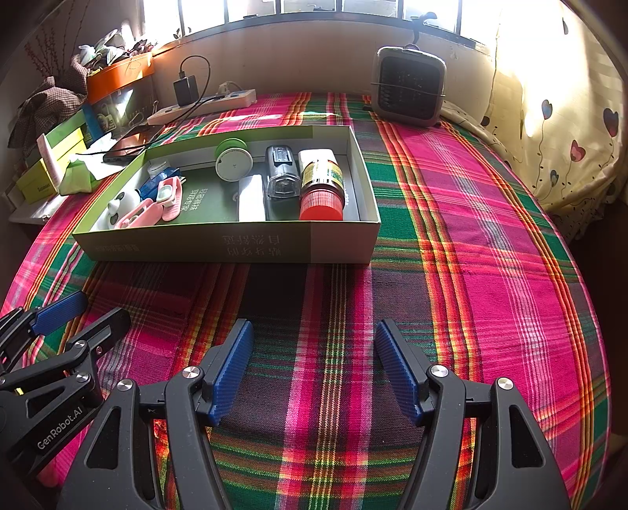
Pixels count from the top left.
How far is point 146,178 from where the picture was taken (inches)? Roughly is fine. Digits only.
9
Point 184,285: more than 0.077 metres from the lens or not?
Yes
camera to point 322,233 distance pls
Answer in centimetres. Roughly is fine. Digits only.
13
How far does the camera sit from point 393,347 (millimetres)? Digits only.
91
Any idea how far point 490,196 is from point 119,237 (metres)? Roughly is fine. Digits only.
0.34
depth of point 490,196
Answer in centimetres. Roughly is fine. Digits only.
21
